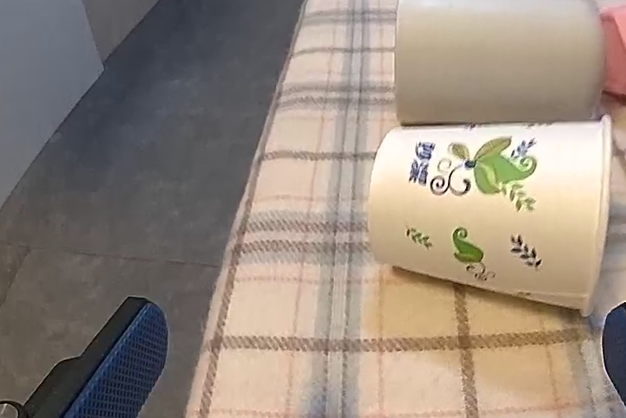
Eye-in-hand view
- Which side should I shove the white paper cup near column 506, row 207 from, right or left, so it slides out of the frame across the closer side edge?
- left
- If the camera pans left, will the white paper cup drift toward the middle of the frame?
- no
